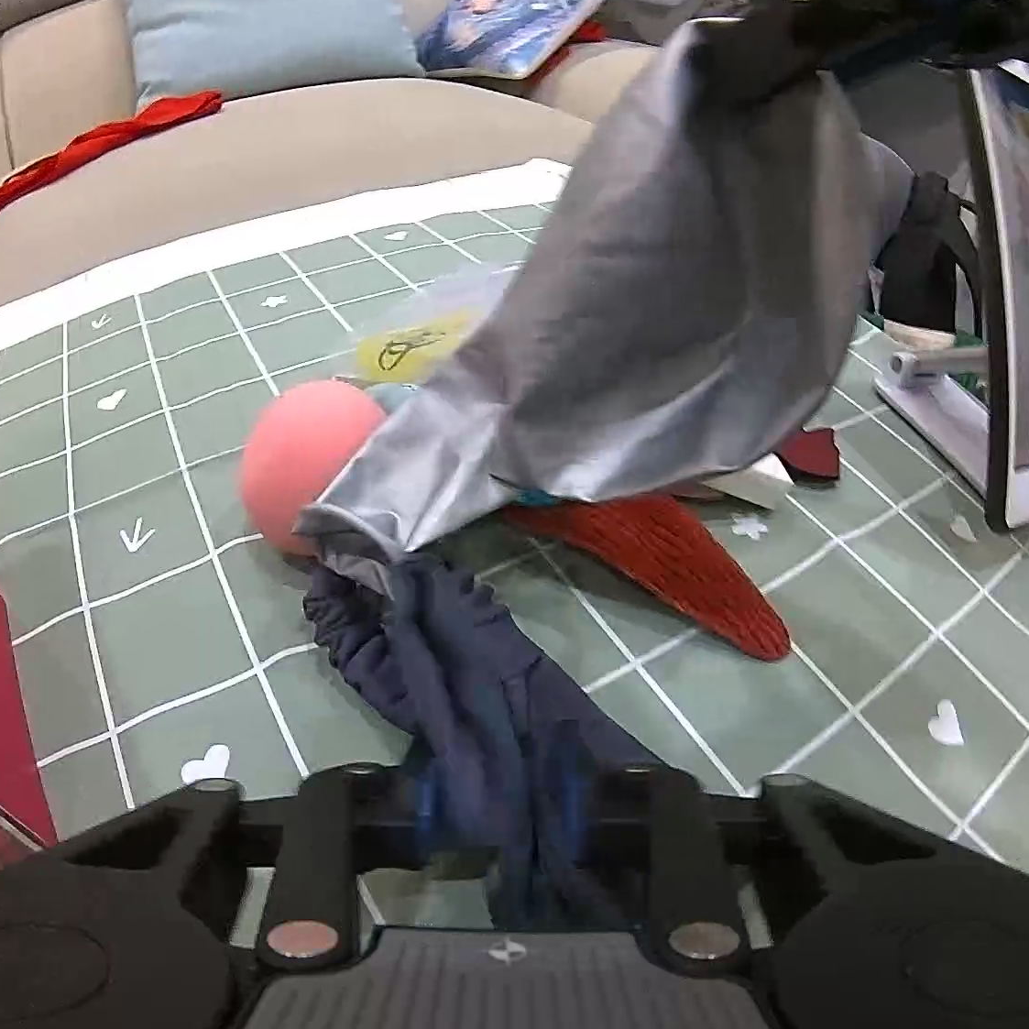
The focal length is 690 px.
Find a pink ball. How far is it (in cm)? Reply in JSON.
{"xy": [305, 460], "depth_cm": 18.0}
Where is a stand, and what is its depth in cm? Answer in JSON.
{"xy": [943, 428], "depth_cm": 26.9}
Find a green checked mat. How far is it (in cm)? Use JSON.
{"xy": [916, 625], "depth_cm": 19.9}
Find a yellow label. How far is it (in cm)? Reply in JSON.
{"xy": [412, 346], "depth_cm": 23.4}
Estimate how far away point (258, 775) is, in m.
0.158
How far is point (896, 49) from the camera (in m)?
0.077
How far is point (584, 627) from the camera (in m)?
0.194
